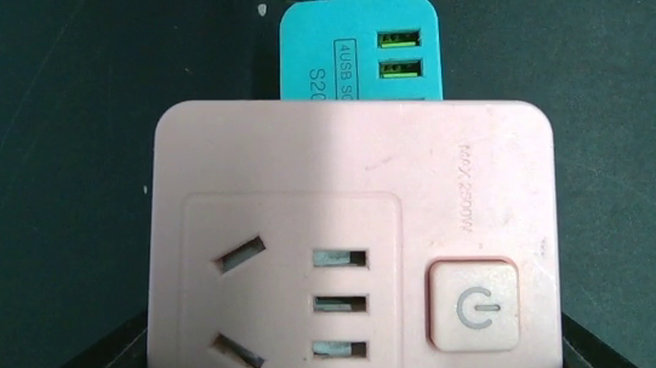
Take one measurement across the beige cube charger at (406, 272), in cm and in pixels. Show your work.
True span ≈ 5.7 cm
Endpoints: (150, 272), (557, 272)
Apparent span = 557 − 150 = 407 px
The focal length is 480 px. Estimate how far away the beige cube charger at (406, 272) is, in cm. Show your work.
Depth = focal length × true span / apparent span = 480 × 5.7 / 407 = 6.7 cm
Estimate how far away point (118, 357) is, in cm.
6.5
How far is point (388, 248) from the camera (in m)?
0.066
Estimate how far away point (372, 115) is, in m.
0.068
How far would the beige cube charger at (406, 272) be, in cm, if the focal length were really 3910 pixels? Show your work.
Depth = focal length × true span / apparent span = 3910 × 5.7 / 407 = 54.8 cm
